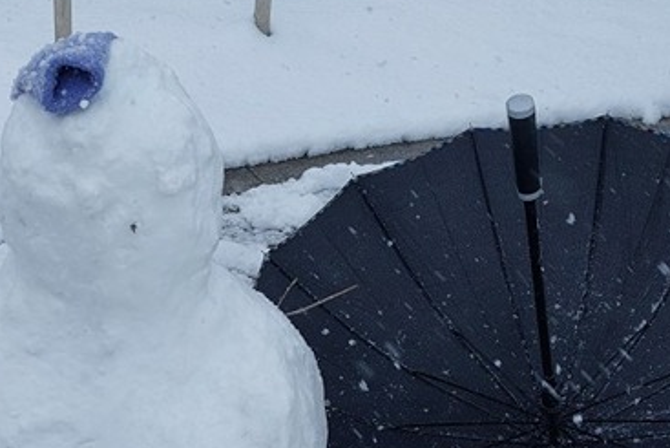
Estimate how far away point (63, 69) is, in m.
1.63
